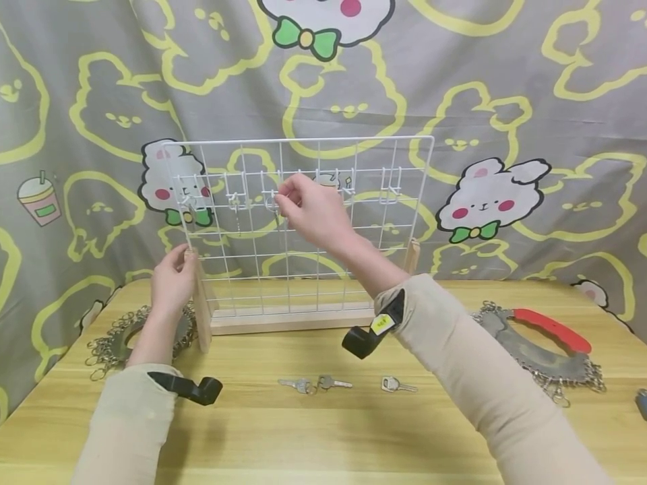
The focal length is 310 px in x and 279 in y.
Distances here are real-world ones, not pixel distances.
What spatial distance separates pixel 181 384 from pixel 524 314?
1.950 feet

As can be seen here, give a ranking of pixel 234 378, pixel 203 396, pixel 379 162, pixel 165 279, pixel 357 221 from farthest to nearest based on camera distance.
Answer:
1. pixel 357 221
2. pixel 379 162
3. pixel 234 378
4. pixel 165 279
5. pixel 203 396

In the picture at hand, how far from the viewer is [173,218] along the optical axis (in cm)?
62.5

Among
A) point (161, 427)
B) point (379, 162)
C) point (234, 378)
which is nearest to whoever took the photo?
point (161, 427)

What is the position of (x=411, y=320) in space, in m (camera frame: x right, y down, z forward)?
(0.077, 0.077, 0.282)

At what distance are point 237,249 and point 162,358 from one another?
1.048 feet

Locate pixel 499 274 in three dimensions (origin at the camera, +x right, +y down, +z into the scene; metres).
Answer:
(0.389, 0.078, 0.720)

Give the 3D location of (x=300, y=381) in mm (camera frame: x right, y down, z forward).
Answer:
(-36, 238, 483)

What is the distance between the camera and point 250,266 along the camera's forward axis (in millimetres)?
709

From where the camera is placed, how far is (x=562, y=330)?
22.30 inches

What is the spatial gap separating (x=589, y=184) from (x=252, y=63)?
24.22 inches

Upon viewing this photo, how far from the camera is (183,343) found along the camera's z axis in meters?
0.523

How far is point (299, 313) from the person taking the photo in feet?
1.904

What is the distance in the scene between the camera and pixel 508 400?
24.9cm

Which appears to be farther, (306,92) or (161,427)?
(306,92)

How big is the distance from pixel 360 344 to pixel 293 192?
0.205m

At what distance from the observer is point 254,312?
0.580m

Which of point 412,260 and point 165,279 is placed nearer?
point 165,279

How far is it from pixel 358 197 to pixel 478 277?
1.161 ft

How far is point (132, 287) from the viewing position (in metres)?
0.674

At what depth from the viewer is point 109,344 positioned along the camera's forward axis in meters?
0.516

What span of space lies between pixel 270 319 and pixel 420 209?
1.196 ft
